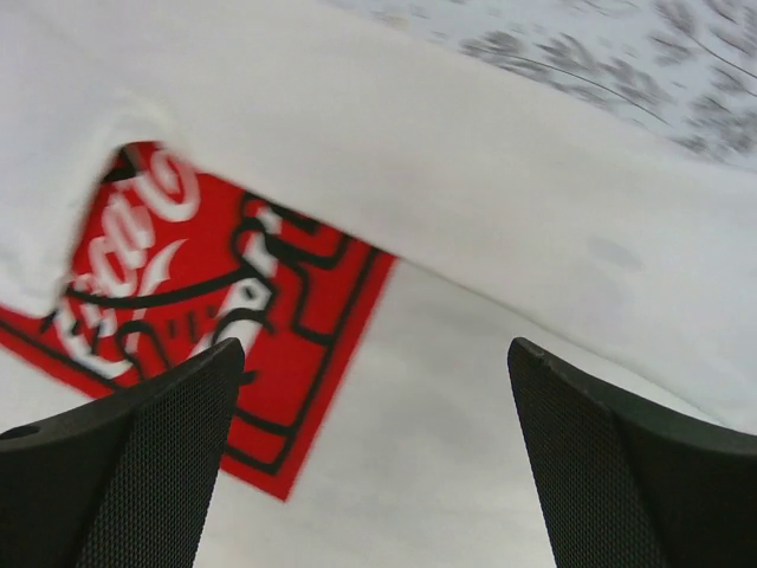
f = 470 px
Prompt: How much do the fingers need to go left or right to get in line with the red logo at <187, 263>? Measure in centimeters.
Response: 11.0 centimeters to the left

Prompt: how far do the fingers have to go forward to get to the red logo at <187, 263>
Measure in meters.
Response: 0.102 meters

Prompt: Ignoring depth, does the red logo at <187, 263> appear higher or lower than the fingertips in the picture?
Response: higher

